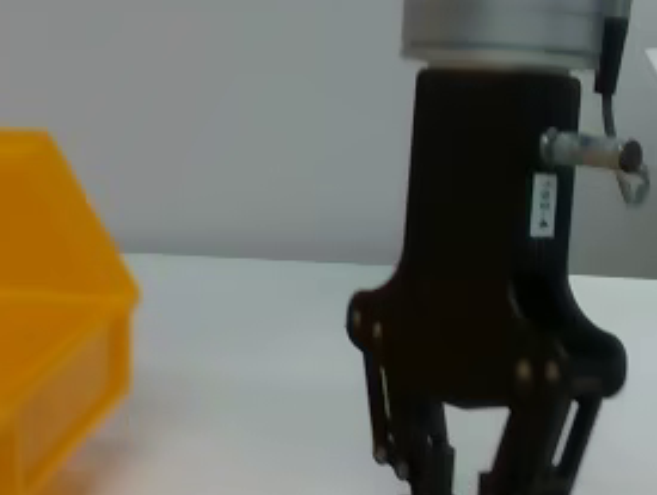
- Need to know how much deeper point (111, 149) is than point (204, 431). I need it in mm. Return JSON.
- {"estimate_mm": 275}
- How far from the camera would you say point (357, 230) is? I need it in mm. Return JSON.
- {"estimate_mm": 848}
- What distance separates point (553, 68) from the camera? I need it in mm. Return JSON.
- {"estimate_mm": 384}
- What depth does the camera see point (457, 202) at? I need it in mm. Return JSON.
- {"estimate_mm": 396}
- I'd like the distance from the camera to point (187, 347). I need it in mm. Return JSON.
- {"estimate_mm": 681}
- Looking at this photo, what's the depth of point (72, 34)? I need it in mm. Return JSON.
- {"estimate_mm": 838}
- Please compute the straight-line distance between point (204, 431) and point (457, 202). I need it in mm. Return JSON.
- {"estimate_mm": 217}
